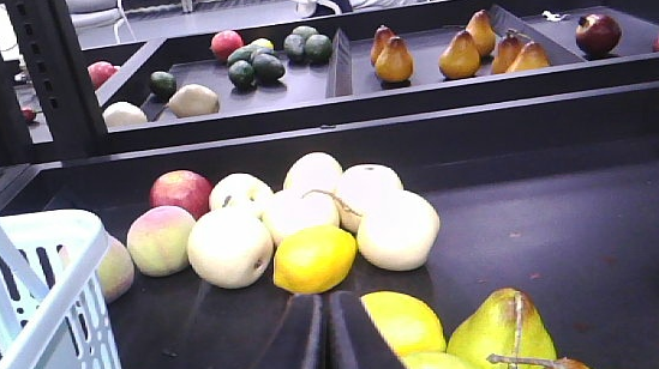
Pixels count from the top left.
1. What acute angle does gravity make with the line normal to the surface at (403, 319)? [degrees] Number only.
15
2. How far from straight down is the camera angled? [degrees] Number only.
64
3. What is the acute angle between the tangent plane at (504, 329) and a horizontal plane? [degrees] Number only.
48
